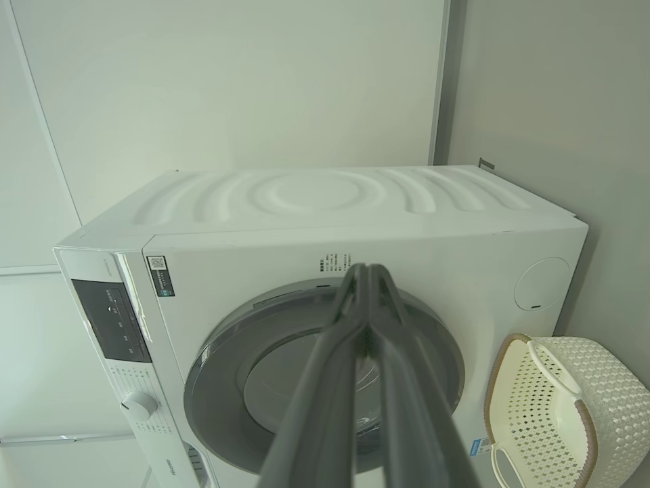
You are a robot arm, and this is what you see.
Euclidean the point at x=633, y=359–the point at x=62, y=461 (centimeters) ... 171.5
point-to-point distance the point at x=497, y=411–the point at x=212, y=158 (centimeters) ... 89.4
front-most of the point at x=135, y=185, the point at x=46, y=376 ... point at x=135, y=185
nearer to lens (the point at x=633, y=359 / the point at x=497, y=411) ... point at x=633, y=359
